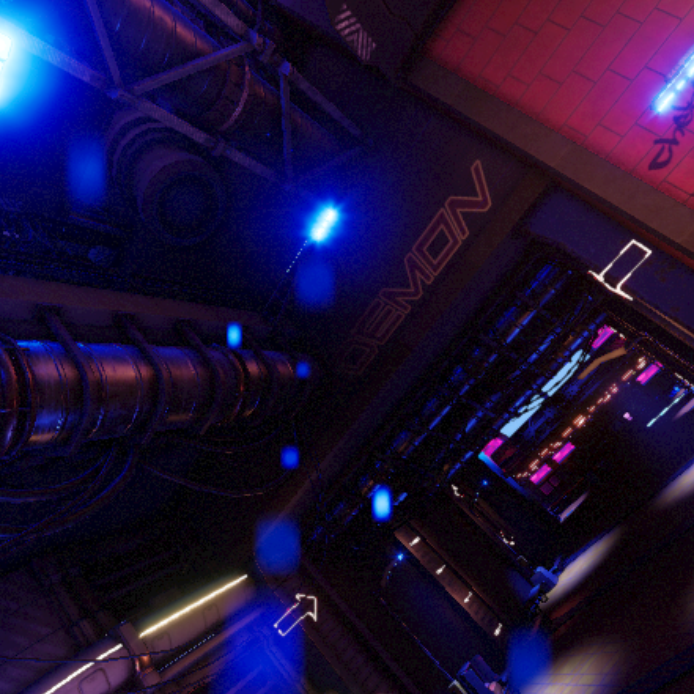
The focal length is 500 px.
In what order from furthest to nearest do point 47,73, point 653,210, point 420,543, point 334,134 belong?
point 420,543, point 334,134, point 47,73, point 653,210

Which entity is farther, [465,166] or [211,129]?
[465,166]

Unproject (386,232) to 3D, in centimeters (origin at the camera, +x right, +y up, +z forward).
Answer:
(95, 292, 1388)

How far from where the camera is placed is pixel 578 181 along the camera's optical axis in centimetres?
989

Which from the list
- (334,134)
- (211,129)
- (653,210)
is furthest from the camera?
(334,134)

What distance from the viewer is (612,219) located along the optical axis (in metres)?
11.7

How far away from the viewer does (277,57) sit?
10.6 metres

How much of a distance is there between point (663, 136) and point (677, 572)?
1368 centimetres

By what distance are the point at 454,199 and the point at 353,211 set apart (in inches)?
110

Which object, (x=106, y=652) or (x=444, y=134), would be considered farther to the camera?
(x=444, y=134)

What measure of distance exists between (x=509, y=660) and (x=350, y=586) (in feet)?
22.2

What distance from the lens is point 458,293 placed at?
12.7 metres

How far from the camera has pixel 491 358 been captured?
53.5 ft

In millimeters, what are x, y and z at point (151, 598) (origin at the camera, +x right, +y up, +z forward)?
(-5811, -7496, 13680)

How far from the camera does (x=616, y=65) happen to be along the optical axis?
989cm

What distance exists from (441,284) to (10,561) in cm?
1339

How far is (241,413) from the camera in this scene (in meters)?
11.2

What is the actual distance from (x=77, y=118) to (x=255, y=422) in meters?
9.21

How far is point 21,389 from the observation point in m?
6.65

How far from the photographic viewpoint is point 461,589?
22756 millimetres

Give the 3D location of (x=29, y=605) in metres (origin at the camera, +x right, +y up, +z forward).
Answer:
(-8.24, -6.68, 11.59)

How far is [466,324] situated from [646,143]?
262 inches

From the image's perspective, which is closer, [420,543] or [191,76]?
[191,76]
